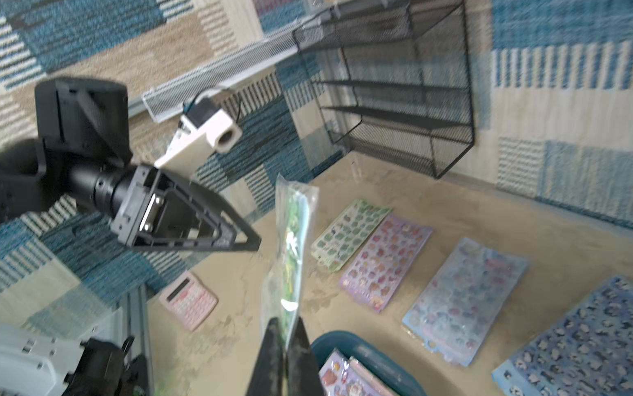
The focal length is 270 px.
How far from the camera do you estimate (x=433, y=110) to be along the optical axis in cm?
63.1

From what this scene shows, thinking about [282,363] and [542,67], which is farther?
[542,67]

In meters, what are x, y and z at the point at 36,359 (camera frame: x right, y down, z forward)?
(-0.373, 0.200, 0.335)

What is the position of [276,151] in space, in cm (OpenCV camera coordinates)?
(-12.5, -13.3, 81.3)

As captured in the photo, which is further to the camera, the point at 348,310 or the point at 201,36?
the point at 201,36

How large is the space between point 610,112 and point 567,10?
0.485ft

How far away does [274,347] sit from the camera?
8.0 cm

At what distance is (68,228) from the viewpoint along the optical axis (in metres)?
0.571

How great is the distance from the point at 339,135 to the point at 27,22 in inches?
27.55

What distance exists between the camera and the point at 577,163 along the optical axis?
1.640 ft

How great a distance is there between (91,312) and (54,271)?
0.469ft

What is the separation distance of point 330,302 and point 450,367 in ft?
0.633

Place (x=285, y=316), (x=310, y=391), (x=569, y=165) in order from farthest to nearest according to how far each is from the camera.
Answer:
(x=569, y=165) > (x=285, y=316) > (x=310, y=391)

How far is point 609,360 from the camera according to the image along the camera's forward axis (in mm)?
365

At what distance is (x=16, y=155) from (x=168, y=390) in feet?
1.427

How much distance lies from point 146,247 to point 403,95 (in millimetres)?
630

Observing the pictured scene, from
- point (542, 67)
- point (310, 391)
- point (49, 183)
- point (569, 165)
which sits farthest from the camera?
point (569, 165)

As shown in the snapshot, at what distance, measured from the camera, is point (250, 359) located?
47.8cm

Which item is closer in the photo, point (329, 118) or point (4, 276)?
point (4, 276)

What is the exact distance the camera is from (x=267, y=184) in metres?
0.830

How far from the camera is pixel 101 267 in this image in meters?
0.638

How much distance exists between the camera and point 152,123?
59.4 centimetres

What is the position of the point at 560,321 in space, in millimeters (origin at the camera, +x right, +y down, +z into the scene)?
(302, 142, 397)
